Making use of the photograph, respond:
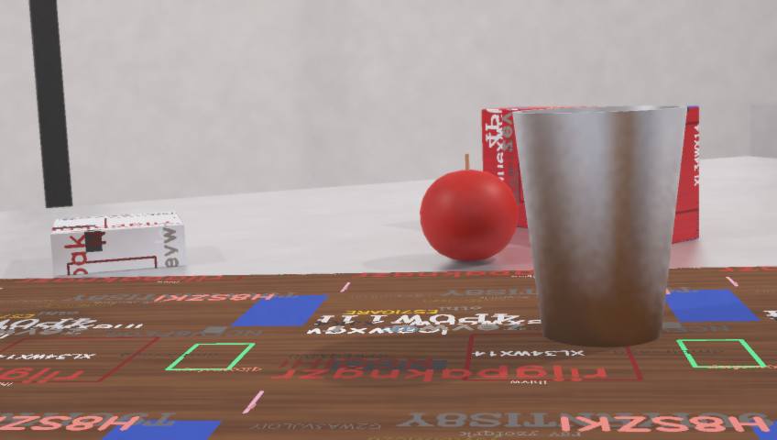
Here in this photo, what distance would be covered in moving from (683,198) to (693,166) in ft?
0.07

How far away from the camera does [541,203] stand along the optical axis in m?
0.43

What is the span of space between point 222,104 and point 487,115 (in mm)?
2130

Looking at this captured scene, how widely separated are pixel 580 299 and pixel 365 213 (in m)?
0.49

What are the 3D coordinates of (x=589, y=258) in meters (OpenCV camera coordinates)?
(0.081, 0.016, 0.421)

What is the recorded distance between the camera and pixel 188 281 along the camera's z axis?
24.03 inches

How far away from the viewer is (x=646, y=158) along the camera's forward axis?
0.41 m

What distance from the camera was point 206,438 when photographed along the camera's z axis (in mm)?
335

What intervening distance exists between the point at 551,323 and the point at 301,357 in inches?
4.17

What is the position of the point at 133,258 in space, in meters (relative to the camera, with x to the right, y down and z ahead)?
(-0.161, 0.024, 0.658)

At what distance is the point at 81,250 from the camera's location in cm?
64.9

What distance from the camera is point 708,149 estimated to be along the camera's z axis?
3322 millimetres

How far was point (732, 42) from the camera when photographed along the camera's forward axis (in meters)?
3.30

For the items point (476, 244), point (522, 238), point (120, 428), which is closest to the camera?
point (120, 428)

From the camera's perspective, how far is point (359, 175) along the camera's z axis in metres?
2.98

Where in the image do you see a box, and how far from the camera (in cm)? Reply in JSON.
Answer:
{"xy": [117, 243], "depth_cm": 65.4}

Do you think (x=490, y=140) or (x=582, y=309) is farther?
(x=490, y=140)

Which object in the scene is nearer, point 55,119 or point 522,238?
point 522,238
